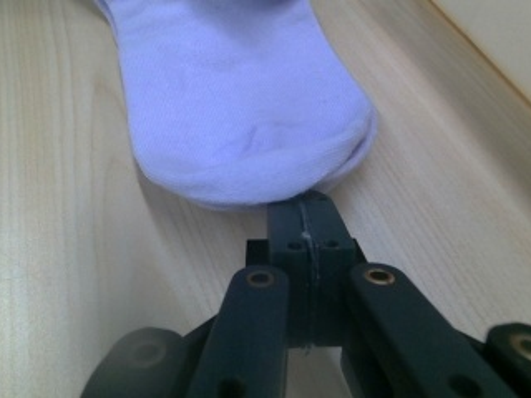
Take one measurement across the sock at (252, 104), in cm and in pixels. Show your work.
Actual size ≈ 8.6 cm
Endpoints: (128, 104), (370, 104)
Apparent size = 370 - 128 = 242 px
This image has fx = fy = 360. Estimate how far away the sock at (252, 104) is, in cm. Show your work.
Depth = focal length × actual size / apparent size = 360 × 8.6 / 242 = 12.8 cm
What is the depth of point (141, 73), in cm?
14.0
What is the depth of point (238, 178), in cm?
9.2
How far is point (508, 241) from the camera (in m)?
0.110
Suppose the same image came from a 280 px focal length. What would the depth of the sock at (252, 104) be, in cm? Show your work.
Depth = focal length × actual size / apparent size = 280 × 8.6 / 242 = 10.0 cm
